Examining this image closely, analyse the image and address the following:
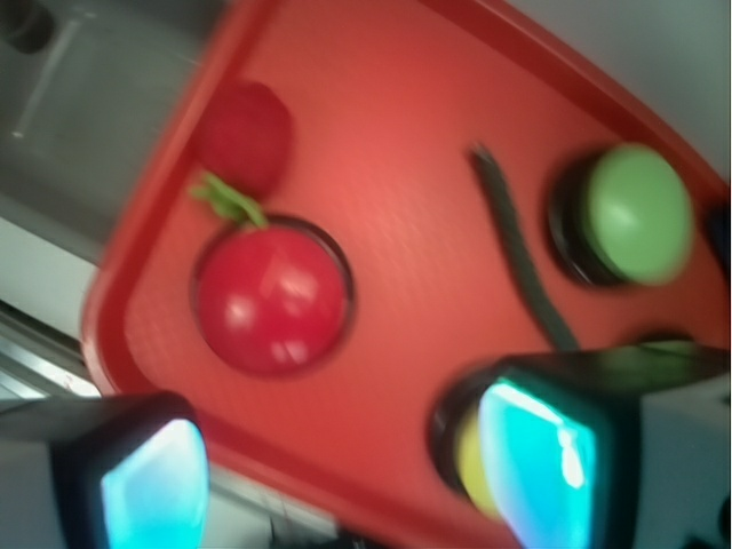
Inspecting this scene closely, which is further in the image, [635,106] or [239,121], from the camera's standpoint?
[635,106]

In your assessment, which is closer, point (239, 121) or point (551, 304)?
point (239, 121)

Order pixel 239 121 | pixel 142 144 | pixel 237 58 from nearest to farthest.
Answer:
pixel 239 121, pixel 237 58, pixel 142 144

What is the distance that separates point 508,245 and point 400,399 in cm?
11.0

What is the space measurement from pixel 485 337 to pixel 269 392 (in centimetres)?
13.0

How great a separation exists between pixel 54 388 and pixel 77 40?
0.216m

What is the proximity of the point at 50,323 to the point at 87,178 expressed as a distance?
102 millimetres

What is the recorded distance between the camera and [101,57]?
9.04 inches

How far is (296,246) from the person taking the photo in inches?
6.89

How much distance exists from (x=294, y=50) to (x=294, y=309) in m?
0.145

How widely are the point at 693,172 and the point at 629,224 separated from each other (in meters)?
0.101

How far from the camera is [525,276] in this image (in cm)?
21.8

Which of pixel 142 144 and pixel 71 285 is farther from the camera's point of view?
pixel 142 144

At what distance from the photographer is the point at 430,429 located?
21.8cm

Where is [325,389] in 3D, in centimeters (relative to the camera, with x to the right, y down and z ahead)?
(-1.3, 6.2, 21.4)

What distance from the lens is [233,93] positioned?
0.545 ft

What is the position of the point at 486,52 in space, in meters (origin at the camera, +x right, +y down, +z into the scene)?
(0.083, -0.136, 0.217)

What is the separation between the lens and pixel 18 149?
0.783 feet

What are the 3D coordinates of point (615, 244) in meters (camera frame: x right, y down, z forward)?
(0.146, -0.019, 0.198)

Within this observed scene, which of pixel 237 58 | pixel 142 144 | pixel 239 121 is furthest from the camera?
pixel 142 144

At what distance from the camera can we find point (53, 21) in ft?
0.692

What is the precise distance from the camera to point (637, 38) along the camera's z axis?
216 millimetres

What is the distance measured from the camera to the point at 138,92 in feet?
0.796
